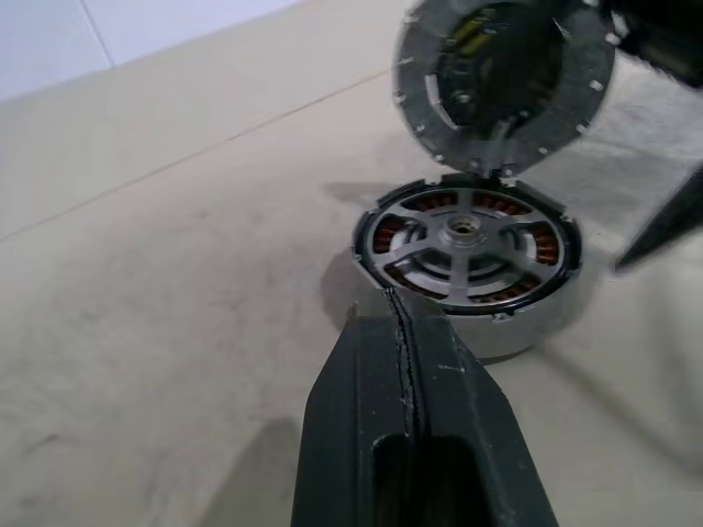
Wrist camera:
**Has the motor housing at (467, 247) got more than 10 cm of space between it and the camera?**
Yes.

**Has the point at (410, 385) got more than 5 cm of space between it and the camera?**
Yes.

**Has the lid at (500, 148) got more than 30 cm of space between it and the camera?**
No.

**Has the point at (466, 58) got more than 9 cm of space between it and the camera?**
Yes.

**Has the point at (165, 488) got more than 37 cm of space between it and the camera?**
No.

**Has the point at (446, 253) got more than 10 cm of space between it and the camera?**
Yes.

